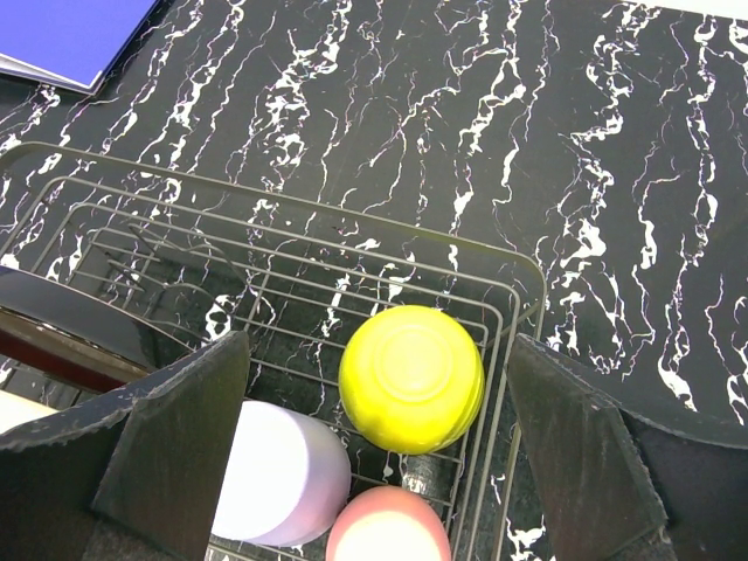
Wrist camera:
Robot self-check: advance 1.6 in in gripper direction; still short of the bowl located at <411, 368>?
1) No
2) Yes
2) Yes
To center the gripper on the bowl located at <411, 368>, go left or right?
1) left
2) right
2) right
